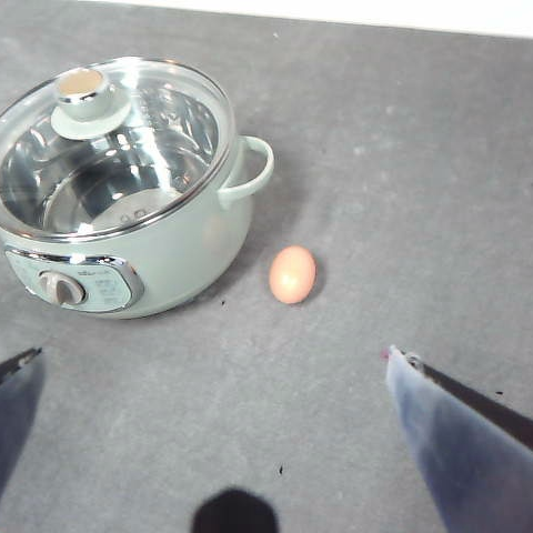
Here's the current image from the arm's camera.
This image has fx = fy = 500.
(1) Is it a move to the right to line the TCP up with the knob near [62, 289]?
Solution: no
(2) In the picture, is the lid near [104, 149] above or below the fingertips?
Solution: above
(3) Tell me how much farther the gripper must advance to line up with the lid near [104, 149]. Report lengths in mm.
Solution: 404 mm
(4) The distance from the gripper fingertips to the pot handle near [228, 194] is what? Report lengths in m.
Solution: 0.290 m
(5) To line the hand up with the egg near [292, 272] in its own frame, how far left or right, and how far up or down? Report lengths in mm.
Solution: 59 mm right / 99 mm down
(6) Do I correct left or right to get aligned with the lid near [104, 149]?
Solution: left
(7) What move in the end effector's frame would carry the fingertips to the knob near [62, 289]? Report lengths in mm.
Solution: 135 mm left / 95 mm down / 260 mm forward
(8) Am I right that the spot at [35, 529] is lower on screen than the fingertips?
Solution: yes
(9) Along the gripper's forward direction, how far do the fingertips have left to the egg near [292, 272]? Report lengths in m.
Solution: 0.308 m
